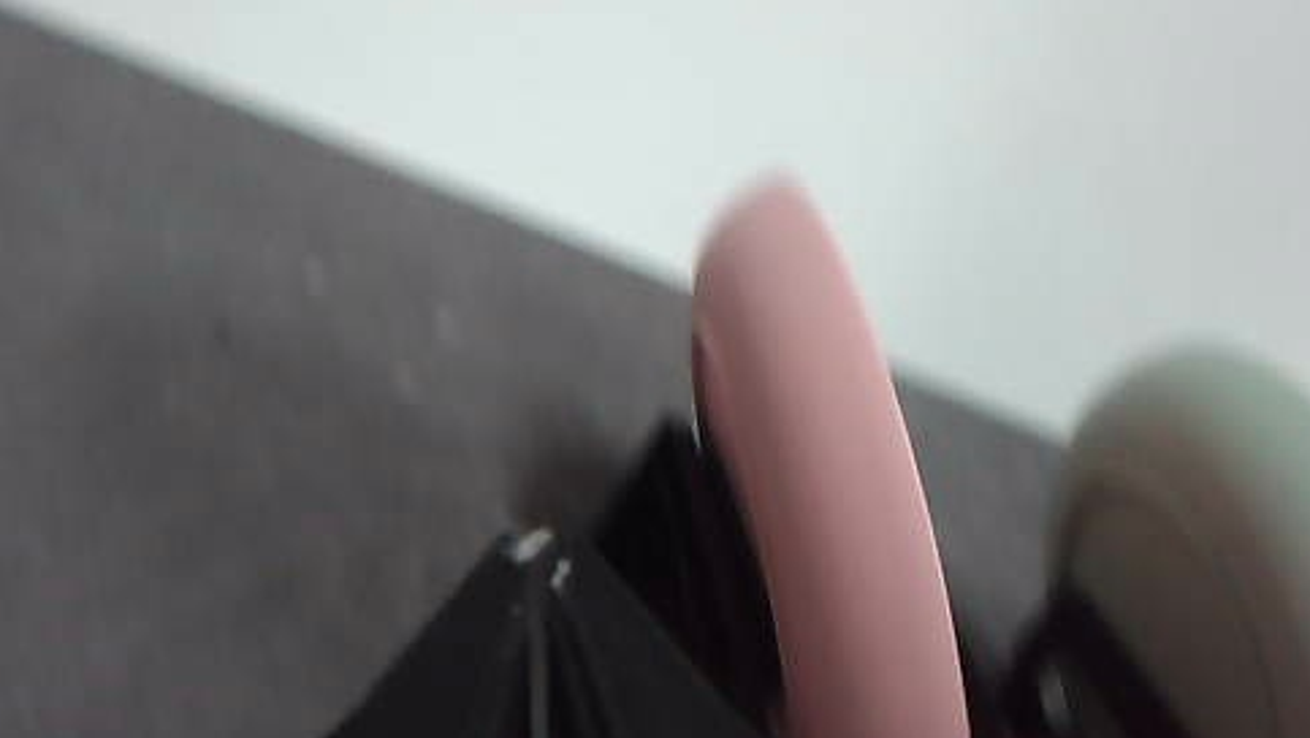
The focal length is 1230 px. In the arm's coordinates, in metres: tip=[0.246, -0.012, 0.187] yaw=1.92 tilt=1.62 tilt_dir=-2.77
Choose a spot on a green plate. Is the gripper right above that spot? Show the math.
Green plate: at (1224, 628)
Going straight down, the gripper lands: below the picture
Offset right in the picture ≈ 0.218 m
Offset up in the picture ≈ 0.183 m
Picture right, in the arm's axes = (cos(yaw), sin(yaw)) = (cos(1.92), sin(1.92)) = (-0.342, 0.940)
Picture up, in the arm's axes = (-sin(yaw), cos(yaw)) = (-0.940, -0.342)
Move = offset right × picture right + offset up × picture up = 0.218 × (-0.342, 0.940) + 0.183 × (-0.940, -0.342) = (-0.247, 0.142) m
Goal = tip + move = (0.246, -0.012) + (-0.247, 0.142) = (-0.001, 0.130) m
Length of the move = √((-0.247)² + 0.142²) = 0.285 m
Lined up (within 0.02 m)? 0.285 ≥ 0.02, so no
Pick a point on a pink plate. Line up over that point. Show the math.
Pink plate: at (823, 519)
Going straight down, the gripper lands: below the picture
Offset right in the picture ≈ 0.077 m
Offset up in the picture ≈ 0.122 m
Picture right, in the arm's axes = (cos(yaw), sin(yaw)) = (cos(1.92), sin(1.92)) = (-0.342, 0.940)
Picture up, in the arm's axes = (-sin(yaw), cos(yaw)) = (-0.940, -0.342)
Move = offset right × picture right + offset up × picture up = 0.077 × (-0.342, 0.940) + 0.122 × (-0.940, -0.342) = (-0.141, 0.031) m
Goal = tip + move = (0.246, -0.012) + (-0.141, 0.031) = (0.105, 0.019) m
Length of the move = √((-0.141)² + 0.031²) = 0.144 m
Lined up to begin with (within 0.02 m)? 0.144 ≥ 0.02, so no
